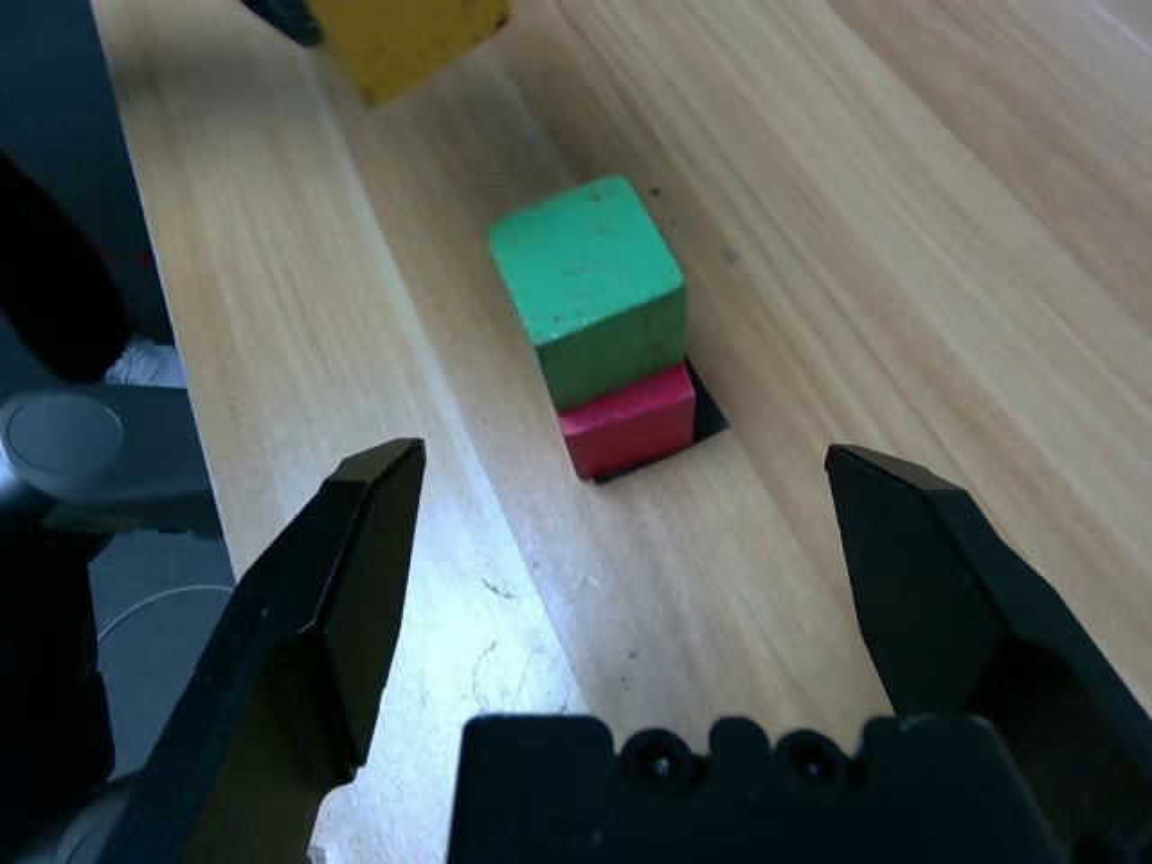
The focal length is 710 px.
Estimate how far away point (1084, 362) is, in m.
0.234
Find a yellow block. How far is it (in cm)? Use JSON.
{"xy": [389, 44], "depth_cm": 14.1}
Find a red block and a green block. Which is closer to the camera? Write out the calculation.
Red block: at (641, 422), depth: about 21.4 cm
Green block: at (589, 270), depth: about 18.2 cm
Comparison: 18.2 < 21.4
Closer: green block
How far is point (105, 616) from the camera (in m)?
1.044
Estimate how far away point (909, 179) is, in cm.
27.4
